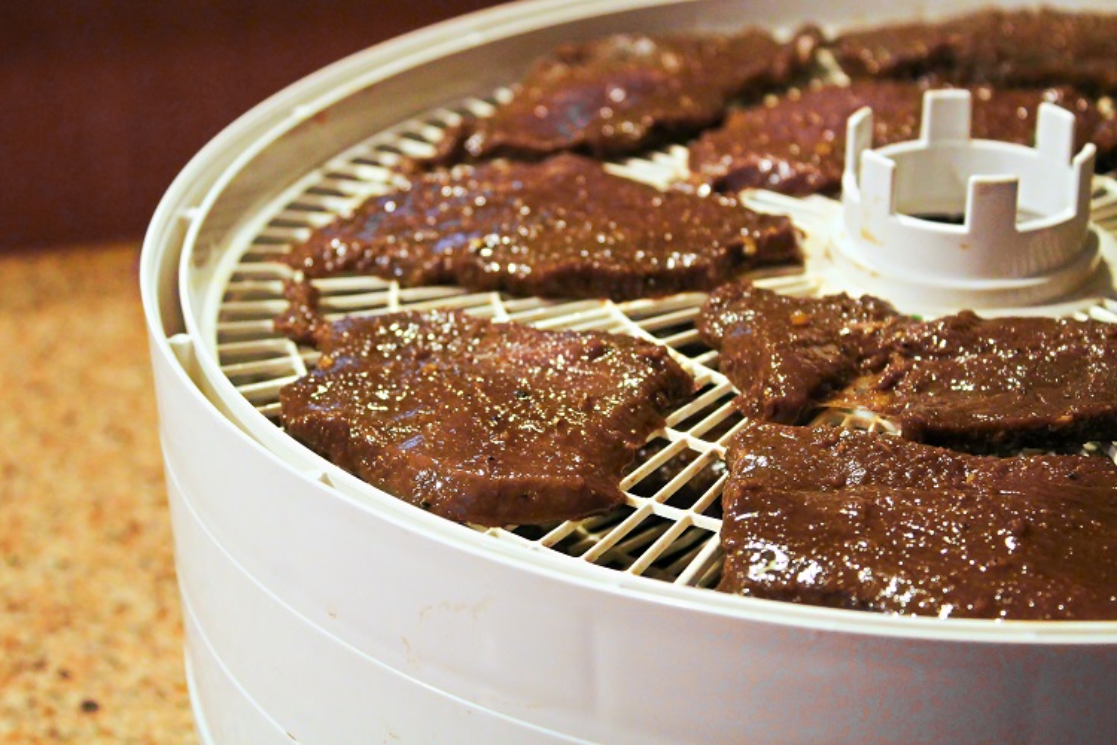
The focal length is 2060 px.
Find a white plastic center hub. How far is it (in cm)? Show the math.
Position in the image: (977, 195)
Edge pixels: (843, 210), (1087, 213)
Size in pixels = sqrt((1087 - 843)^2 + (213 - 210)^2) = 244 px
True size ≈ 5.7 cm
Distance = focal length * true size / size in pixels = 2060 * 5.7 / 244 = 48.1 cm
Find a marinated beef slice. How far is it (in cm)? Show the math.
Position in the image: (550, 236)
Edge pixels: (295, 249), (796, 236)
Size in pixels = sqrt((796 - 295)^2 + (249 - 236)^2) = 501 px
True size ≈ 12.3 cm
Distance = focal length * true size / size in pixels = 2060 * 12.3 / 501 = 50.6 cm
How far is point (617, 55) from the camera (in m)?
0.62
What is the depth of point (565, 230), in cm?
50.5
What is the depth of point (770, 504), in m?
0.41
